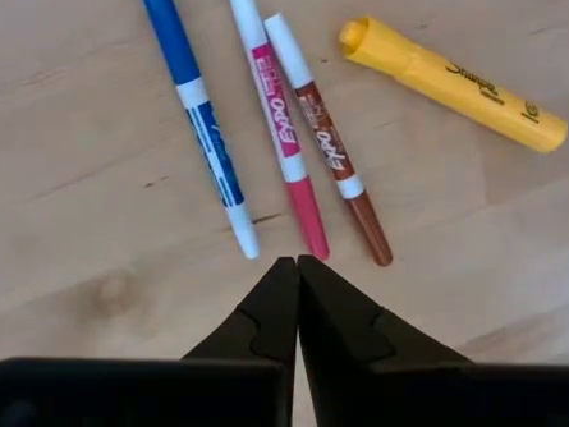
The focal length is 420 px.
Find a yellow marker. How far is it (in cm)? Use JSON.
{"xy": [377, 49], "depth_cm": 16.6}
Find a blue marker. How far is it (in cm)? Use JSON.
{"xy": [165, 18], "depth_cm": 15.1}
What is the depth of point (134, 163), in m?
0.178
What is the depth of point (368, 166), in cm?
20.0
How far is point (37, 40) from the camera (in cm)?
15.3
